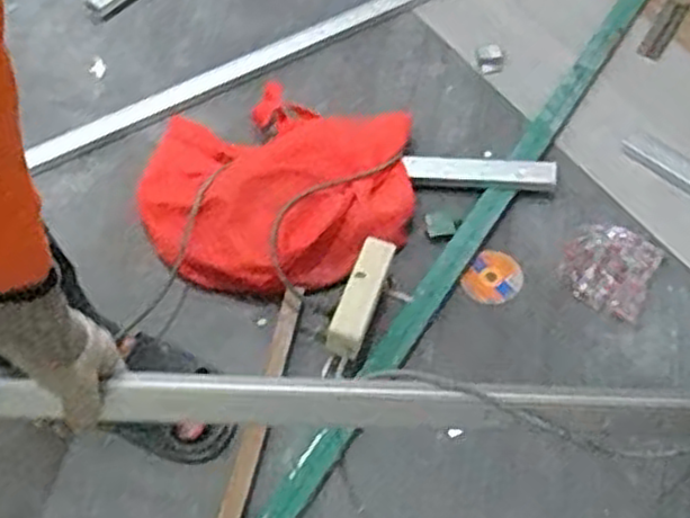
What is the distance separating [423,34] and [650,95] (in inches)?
15.34

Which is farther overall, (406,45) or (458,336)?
(406,45)

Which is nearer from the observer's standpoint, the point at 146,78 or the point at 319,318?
the point at 319,318

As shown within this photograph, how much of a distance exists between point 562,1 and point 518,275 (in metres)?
0.597

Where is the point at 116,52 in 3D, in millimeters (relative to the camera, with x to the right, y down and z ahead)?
(-413, -375, 1493)

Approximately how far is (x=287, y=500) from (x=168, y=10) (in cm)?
103.4

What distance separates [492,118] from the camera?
128.0 cm

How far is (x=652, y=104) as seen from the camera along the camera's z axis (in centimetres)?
126.7

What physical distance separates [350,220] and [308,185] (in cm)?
8.6

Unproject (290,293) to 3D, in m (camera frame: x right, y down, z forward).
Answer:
(-0.070, 0.045, 1.069)

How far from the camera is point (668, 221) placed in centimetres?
119.9

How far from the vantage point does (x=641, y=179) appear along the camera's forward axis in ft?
4.007

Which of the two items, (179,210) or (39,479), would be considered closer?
(39,479)

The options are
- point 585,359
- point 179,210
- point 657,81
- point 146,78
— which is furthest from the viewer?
point 146,78

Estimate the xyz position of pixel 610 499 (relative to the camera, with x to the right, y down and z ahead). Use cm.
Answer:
(30.5, 27.6, 92.0)

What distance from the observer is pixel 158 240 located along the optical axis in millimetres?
1165

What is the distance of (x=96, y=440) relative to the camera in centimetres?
101.7

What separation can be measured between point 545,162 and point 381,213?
25.7cm

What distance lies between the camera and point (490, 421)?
0.697 metres

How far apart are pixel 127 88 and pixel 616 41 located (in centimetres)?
83.7

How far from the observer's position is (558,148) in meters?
1.294

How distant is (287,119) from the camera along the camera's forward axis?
127.1 cm

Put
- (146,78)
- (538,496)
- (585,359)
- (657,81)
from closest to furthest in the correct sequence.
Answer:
(538,496)
(585,359)
(657,81)
(146,78)
